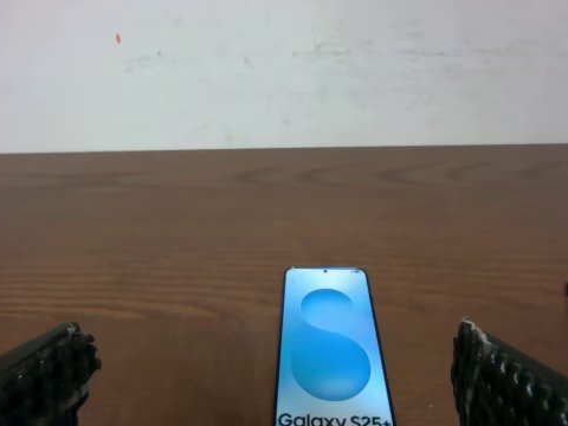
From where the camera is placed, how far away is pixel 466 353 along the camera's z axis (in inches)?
3.74

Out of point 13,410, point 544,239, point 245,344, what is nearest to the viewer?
point 13,410

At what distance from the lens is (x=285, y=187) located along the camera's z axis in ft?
1.640

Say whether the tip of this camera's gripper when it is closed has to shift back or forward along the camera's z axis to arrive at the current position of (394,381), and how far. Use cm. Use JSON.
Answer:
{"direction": "forward", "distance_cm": 17.1}

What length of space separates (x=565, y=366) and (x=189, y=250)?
0.327 metres

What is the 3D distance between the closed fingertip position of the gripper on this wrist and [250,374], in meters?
0.194

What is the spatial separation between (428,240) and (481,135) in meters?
0.307

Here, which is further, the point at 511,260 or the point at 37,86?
the point at 37,86

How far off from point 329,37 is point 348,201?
0.767 ft

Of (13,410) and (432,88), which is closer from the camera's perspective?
(13,410)

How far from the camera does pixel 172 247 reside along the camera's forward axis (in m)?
0.396

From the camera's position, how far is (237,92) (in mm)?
560

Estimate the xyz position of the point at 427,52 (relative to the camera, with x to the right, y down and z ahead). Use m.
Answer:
(0.203, -0.226, 0.544)

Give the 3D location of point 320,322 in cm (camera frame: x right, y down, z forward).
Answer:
(2.8, 8.5, 29.9)

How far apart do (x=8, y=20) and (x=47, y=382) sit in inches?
23.69

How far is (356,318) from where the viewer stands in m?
0.302

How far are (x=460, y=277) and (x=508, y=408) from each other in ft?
0.984

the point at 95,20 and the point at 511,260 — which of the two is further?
the point at 95,20

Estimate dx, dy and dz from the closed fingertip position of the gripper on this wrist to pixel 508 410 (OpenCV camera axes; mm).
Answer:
(49, 7, -15)

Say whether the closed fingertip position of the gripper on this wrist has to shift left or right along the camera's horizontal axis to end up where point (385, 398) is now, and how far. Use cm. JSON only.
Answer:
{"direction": "right", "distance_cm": 6.8}

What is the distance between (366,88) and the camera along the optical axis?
0.565 meters

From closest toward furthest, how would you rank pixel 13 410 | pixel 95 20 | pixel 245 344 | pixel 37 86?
pixel 13 410, pixel 245 344, pixel 95 20, pixel 37 86

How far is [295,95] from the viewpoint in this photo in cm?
56.6

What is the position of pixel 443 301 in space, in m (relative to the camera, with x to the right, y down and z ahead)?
(0.136, 0.075, 0.329)

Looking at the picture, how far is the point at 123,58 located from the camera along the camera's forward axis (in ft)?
1.738

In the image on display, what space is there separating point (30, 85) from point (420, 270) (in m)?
0.579

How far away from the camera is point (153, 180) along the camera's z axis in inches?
20.51
